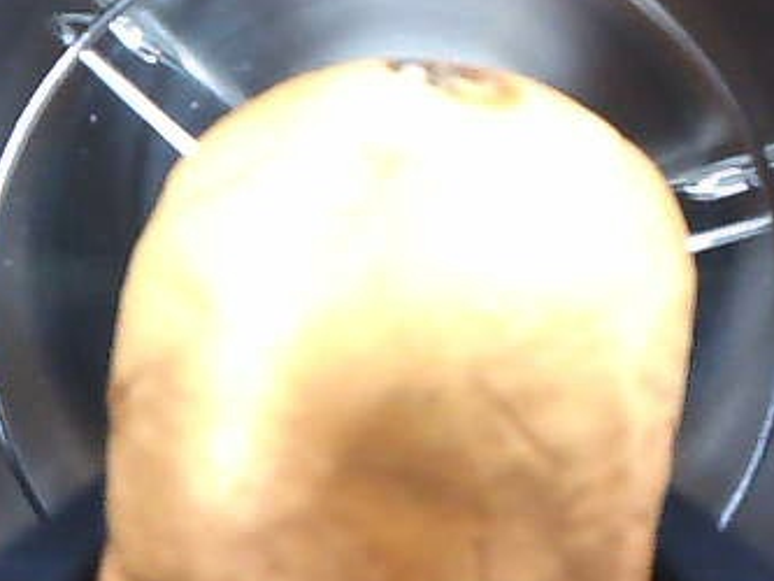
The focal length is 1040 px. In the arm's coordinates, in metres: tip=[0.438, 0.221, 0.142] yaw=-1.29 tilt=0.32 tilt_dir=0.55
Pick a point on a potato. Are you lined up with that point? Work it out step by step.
Potato: pixel (396, 426)
Spot straight below the gripper: (375, 464)
Error right in the image ≈ 0.005 m
Error up in the image ≈ 0.017 m
Image right, in the arm's axes = (cos(yaw), sin(yaw)) = (cos(-1.29), sin(-1.29)) = (0.277, -0.961)
Image up, in the arm's axes = (-sin(yaw), cos(yaw)) = (0.961, 0.277)
Move = error right * image right + error up * image up = 0.005 * (0.277, -0.961) + 0.017 * (0.961, 0.277) = (0.018, 0.000) m
Target = tip + move = (0.438, 0.221) + (0.018, 0.000) = (0.456, 0.221) m
Length of the move = sqrt(0.018^2 + 0.000^2) = 0.018 m
Lined up (within 0.02 m)? 0.018 < 0.02, so yes
